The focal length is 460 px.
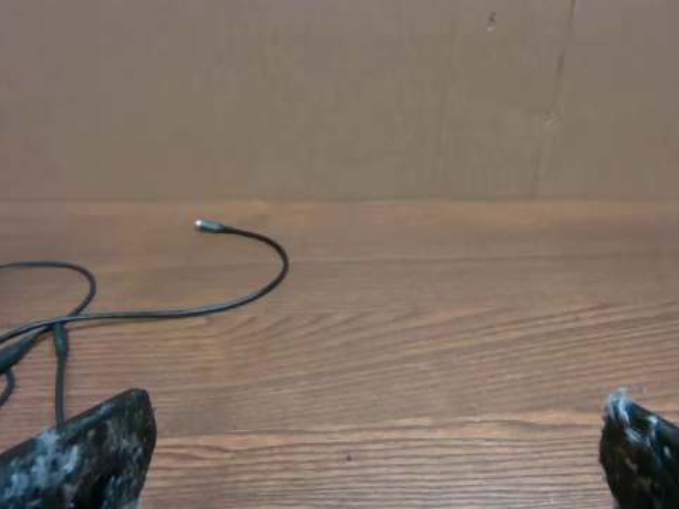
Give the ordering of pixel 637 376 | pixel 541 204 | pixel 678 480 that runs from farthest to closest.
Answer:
1. pixel 541 204
2. pixel 637 376
3. pixel 678 480

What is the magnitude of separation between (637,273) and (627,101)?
0.834 ft

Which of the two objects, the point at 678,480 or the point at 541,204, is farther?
the point at 541,204

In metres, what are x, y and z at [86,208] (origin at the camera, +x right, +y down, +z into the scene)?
(-0.311, -0.057, 0.600)

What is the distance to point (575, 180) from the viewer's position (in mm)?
616

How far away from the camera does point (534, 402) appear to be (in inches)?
12.36

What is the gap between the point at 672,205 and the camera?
0.613 metres

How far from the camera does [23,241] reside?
1.723 ft

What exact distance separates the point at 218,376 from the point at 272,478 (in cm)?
9.7

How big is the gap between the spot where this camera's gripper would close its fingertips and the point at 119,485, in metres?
0.050

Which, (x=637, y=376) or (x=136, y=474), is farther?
(x=637, y=376)

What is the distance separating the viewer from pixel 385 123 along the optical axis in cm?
57.9

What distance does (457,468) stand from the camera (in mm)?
271

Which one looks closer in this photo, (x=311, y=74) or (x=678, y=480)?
(x=678, y=480)

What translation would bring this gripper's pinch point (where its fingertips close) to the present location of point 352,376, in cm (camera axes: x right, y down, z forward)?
(0.2, 5.6, 24.5)

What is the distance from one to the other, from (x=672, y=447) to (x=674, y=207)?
2.277 feet

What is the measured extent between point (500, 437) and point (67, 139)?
0.583m

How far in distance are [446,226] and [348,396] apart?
294mm

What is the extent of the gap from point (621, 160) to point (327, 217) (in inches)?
16.43

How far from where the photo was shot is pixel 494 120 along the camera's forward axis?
578mm

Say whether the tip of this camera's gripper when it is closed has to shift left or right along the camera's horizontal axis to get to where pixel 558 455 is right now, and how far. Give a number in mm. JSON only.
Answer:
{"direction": "right", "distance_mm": 129}

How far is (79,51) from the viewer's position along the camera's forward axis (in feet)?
1.775

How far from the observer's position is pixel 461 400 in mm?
317

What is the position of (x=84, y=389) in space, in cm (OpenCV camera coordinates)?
(-17.5, 9.4, 33.4)

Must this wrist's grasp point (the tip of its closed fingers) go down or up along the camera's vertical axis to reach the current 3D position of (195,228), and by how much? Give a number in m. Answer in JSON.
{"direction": "up", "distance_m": 0.064}

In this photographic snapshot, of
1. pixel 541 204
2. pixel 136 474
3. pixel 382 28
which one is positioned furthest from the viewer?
pixel 541 204

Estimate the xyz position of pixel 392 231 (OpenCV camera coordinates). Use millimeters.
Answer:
(64, -28, 547)
